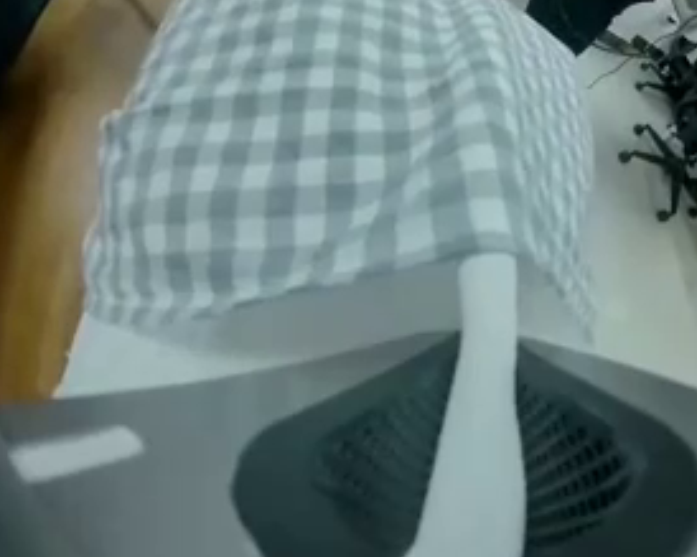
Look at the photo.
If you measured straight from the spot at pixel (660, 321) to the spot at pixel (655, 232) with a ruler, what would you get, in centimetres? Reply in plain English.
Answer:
As the crow flies, the spot at pixel (660, 321) to the spot at pixel (655, 232) is 49.3 centimetres.
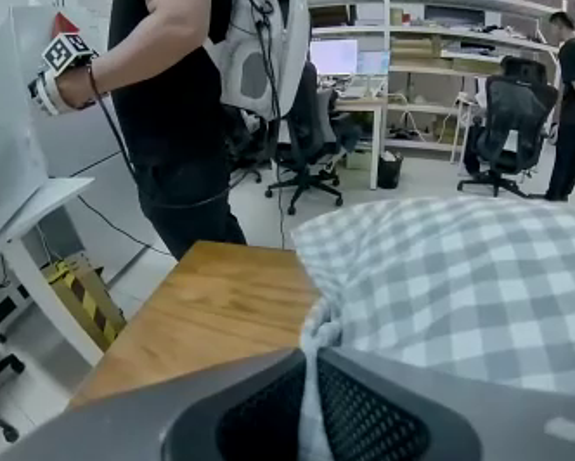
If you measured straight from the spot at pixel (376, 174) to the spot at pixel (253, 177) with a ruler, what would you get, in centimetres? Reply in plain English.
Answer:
As the crow flies, the spot at pixel (376, 174) to the spot at pixel (253, 177) is 122.6 centimetres.
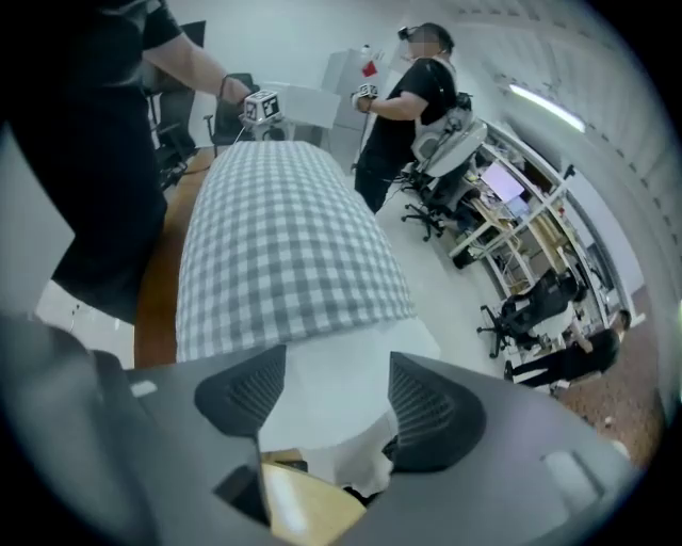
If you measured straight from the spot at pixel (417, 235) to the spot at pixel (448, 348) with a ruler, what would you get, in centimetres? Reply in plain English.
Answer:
As the crow flies, the spot at pixel (417, 235) to the spot at pixel (448, 348) is 139.2 centimetres.
